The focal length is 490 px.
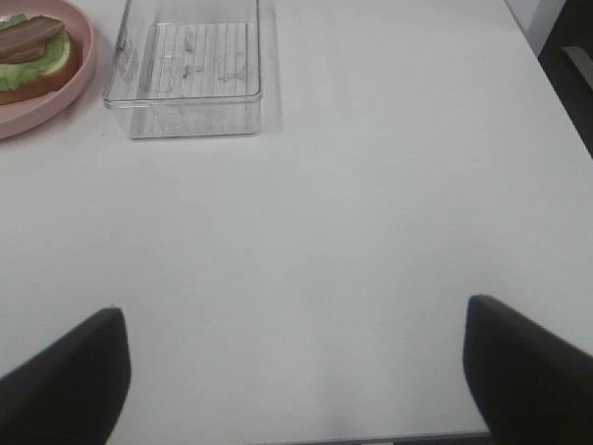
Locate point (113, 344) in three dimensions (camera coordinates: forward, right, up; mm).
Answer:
(110, -41, -27)

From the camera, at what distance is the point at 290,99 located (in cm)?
46.7

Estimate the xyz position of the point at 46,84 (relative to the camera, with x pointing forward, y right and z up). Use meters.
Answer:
(0.460, -0.235, 0.130)

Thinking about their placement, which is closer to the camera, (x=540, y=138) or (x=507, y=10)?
(x=540, y=138)

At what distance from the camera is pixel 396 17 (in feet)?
1.758

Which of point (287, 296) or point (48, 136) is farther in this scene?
point (48, 136)

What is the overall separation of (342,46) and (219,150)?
0.183 m

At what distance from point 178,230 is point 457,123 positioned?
265mm

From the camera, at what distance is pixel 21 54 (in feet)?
1.502

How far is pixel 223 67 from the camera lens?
49.5cm

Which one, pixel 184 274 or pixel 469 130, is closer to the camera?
pixel 184 274

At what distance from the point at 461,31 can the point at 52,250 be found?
449 mm

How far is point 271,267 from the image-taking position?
1.210ft

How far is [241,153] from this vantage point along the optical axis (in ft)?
1.412

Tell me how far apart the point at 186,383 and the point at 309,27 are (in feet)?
1.269

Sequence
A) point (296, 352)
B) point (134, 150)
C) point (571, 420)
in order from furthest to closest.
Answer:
point (134, 150) → point (296, 352) → point (571, 420)

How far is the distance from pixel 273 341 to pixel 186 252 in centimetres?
9.8

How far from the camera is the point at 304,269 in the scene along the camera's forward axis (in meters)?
0.368

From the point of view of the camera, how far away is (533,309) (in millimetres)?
350

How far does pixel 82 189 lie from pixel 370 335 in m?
0.262

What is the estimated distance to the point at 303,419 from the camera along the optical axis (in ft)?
1.023

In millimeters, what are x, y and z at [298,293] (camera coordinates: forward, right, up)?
(357, 2, -51)

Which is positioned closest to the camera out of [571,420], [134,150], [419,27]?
[571,420]
